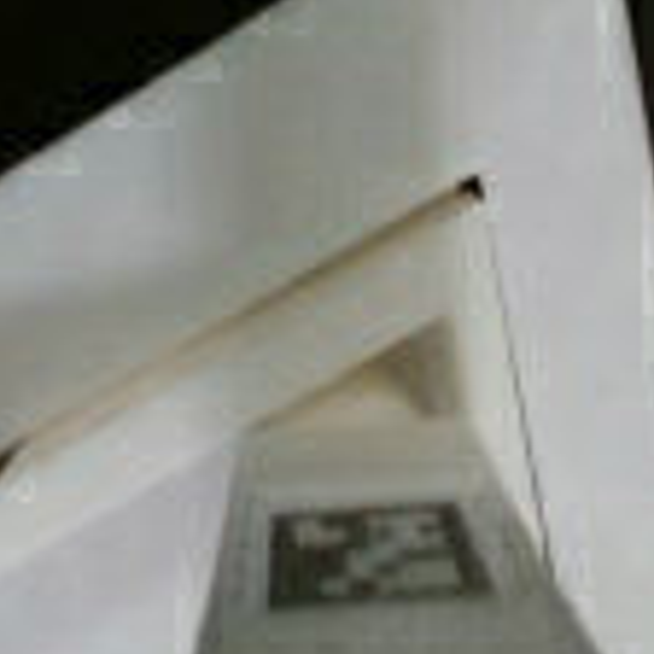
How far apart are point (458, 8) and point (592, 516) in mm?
41

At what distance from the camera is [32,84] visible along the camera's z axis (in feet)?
0.49

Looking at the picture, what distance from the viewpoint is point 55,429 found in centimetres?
12.8

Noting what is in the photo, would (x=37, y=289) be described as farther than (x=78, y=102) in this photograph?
No

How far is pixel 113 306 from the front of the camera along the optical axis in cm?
12.5

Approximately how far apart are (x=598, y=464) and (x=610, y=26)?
0.102 ft

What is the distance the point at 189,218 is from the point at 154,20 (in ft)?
0.11

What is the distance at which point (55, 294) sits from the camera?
0.414 feet

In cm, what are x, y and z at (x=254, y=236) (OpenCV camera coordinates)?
(-1.0, -0.7, 12.2)

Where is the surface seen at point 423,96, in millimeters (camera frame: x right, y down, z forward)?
(12, -17, 117)

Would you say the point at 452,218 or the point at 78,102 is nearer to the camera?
the point at 452,218

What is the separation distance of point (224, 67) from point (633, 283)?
5.4cm

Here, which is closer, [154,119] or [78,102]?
[154,119]

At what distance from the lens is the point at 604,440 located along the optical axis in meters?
0.12

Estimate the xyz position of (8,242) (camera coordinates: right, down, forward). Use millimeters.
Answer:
(-44, -7, 126)

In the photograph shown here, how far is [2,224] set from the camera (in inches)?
4.96

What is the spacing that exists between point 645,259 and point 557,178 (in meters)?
0.01

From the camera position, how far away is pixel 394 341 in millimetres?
120

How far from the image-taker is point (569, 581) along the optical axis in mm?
121

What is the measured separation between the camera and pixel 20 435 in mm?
129
